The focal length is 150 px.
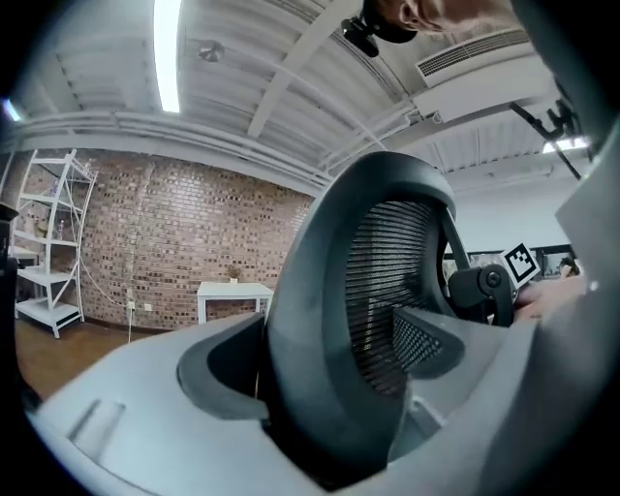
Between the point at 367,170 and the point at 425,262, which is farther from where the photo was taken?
the point at 425,262

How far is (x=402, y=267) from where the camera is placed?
9.4cm

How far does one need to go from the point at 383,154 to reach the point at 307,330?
0.317 ft

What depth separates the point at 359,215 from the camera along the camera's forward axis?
6.4 cm

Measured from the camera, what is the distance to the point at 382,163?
2.73 inches

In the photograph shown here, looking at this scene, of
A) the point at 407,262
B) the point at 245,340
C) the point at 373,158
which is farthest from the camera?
the point at 407,262

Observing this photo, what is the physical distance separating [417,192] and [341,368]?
0.11 m

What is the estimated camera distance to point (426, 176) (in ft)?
0.26

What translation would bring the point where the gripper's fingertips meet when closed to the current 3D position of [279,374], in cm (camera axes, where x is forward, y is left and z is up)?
(-6.3, 2.0, 0.2)

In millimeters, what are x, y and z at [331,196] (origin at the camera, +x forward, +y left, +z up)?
(62, -9, 22)

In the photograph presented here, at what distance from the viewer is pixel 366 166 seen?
0.07 metres

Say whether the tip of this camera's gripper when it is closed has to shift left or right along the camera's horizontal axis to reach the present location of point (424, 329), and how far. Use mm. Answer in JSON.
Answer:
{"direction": "right", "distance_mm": 36}

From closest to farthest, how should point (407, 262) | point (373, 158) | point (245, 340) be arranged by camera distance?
point (245, 340), point (373, 158), point (407, 262)

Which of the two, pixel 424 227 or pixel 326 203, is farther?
pixel 424 227

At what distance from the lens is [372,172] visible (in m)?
0.07

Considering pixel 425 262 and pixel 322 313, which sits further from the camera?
pixel 425 262

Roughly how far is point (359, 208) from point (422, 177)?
6.1 centimetres

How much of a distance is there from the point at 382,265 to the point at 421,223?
0.05m

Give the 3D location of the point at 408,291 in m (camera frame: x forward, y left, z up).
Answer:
(0.096, -0.074, -0.034)

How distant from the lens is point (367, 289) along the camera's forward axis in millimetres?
79

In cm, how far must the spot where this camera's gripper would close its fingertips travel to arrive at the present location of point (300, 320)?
6.6

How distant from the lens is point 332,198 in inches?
2.43

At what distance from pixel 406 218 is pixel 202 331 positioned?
0.413ft

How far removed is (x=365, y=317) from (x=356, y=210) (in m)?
0.06

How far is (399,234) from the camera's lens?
91mm

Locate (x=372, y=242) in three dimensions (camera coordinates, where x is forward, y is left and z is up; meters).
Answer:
(0.082, -0.036, 0.002)
